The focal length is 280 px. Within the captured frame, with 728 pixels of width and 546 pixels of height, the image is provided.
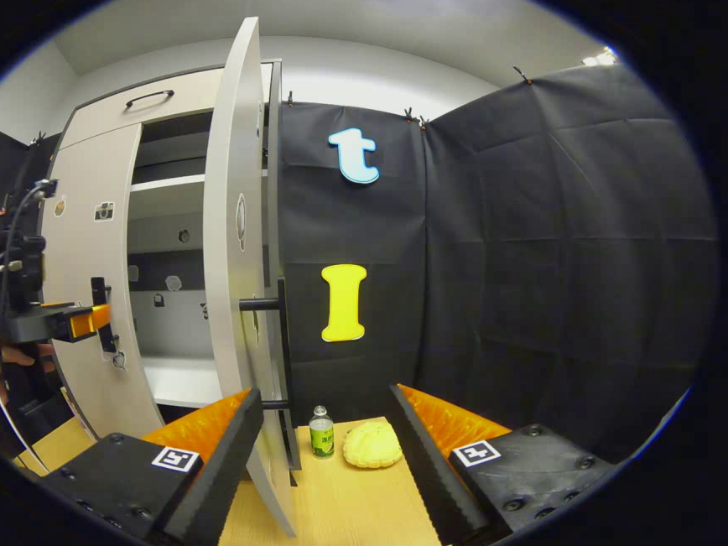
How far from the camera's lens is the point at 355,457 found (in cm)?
53.9

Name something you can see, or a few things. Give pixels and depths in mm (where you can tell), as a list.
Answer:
- small green-labelled bottle (322, 433): 584 mm
- light wooden floor (361, 499)

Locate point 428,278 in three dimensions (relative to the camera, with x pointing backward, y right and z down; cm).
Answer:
(-105.6, 25.7, 2.3)

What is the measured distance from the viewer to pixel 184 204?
45.6 cm

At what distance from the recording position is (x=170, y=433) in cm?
7.1

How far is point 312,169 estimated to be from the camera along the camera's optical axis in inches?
33.67

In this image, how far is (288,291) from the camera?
2.783 feet

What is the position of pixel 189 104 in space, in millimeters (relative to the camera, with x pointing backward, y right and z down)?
(-316, -296, -350)

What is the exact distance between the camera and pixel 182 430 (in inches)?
3.01

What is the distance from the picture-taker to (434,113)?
1069 mm

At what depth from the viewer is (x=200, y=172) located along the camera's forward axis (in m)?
0.551

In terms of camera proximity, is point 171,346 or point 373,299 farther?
point 373,299

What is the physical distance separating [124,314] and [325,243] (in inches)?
26.22

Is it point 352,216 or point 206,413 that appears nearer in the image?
point 206,413

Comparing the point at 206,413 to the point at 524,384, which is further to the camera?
the point at 524,384

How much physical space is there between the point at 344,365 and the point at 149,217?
0.842 metres

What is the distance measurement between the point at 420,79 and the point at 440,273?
3.789 feet

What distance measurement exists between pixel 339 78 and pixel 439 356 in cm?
139.8
